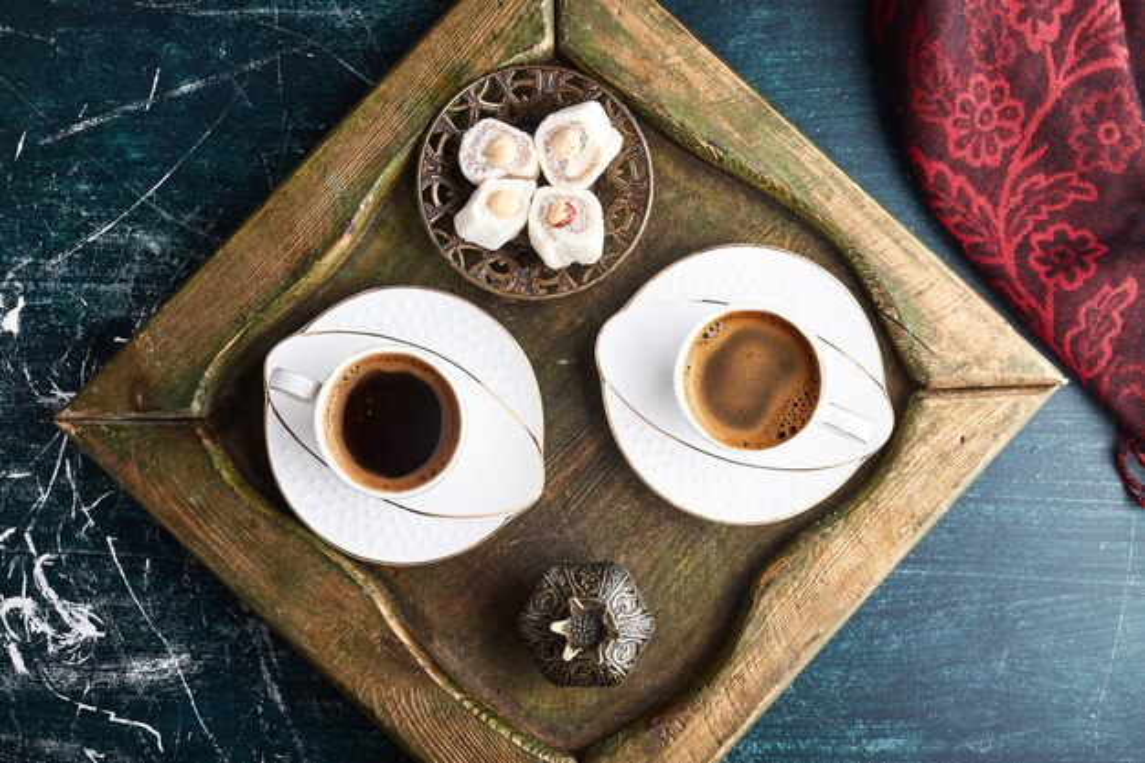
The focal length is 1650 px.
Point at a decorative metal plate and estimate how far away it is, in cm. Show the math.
Location: (527, 114)
Edges: (463, 90), (602, 277)
Size in the image = √((602 − 463)² + (277 − 90)²) = 233 px
Real size ≈ 9.5 cm
Distance = focal length × real size / size in the image = 1650 × 9.5 / 233 = 67.3 cm
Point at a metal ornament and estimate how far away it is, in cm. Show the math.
Location: (586, 624)
Edges: (536, 661), (635, 586)
Size in the image = √((635 − 536)² + (661 − 586)²) = 124 px
Real size ≈ 5.0 cm
Distance = focal length × real size / size in the image = 1650 × 5.0 / 124 = 66.5 cm
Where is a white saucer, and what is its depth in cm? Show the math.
Location: (659, 429)
Edges: (692, 513), (776, 249)
Size in the image = √((776 − 692)² + (513 − 249)²) = 277 px
Real size ≈ 11.2 cm
Distance = focal length × real size / size in the image = 1650 × 11.2 / 277 = 66.7 cm
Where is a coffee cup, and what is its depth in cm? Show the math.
Location: (769, 388)
Edges: (679, 348), (880, 441)
Size in the image = √((880 − 679)² + (441 − 348)²) = 221 px
Real size ≈ 8.9 cm
Distance = focal length × real size / size in the image = 1650 × 8.9 / 221 = 66.4 cm
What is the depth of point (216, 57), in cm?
74.9
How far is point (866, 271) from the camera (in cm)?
68.2
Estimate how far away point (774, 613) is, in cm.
68.4
